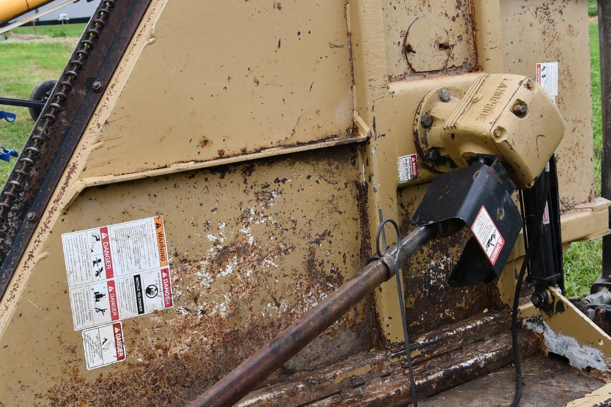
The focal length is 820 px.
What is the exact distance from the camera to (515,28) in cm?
310

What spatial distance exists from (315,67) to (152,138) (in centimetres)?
59

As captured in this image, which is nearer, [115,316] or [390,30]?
[115,316]

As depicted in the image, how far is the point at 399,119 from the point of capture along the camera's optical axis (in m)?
2.68

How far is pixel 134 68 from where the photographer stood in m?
2.16

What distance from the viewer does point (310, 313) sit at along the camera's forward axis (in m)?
2.15

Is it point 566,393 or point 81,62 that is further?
point 566,393

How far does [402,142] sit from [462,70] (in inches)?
16.3

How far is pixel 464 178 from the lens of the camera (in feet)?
7.91

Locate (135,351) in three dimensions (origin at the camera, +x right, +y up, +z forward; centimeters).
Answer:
(-47, -41, 230)

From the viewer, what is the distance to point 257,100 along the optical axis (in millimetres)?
2407

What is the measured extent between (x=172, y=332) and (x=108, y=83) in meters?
0.73

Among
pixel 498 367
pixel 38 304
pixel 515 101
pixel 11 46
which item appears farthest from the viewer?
pixel 11 46

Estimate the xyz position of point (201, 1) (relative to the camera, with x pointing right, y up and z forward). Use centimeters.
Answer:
(-29, 56, 226)

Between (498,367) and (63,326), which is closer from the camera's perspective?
(63,326)

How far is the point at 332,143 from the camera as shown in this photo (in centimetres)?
257

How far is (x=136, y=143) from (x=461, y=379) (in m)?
1.44

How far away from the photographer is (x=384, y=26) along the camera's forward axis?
8.59 feet

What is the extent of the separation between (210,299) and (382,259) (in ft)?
1.72

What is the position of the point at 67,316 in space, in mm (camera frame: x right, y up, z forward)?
(-625, -296, 2168)

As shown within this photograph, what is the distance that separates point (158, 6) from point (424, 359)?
4.88ft

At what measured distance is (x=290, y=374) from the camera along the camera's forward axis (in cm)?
259

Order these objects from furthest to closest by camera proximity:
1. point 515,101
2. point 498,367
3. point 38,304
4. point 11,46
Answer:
1. point 11,46
2. point 498,367
3. point 515,101
4. point 38,304
